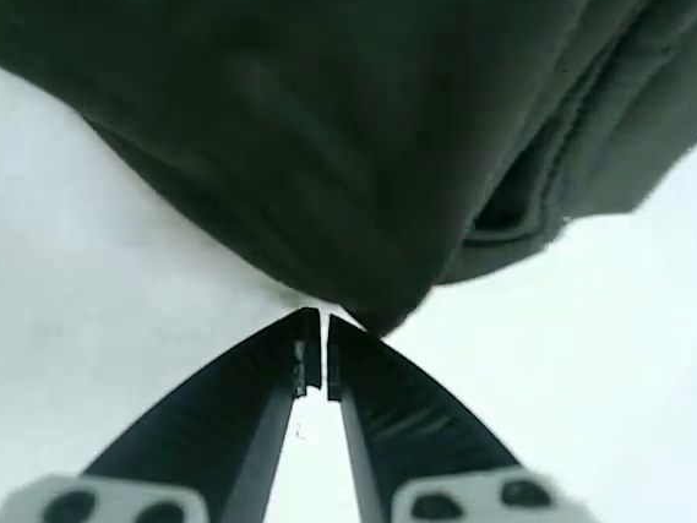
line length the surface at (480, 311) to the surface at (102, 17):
3.9 in.
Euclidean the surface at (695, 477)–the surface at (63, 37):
7.6 in.
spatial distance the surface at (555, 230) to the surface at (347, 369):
2.1 in.
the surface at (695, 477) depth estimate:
6.3 in.
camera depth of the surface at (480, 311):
5.2 in.
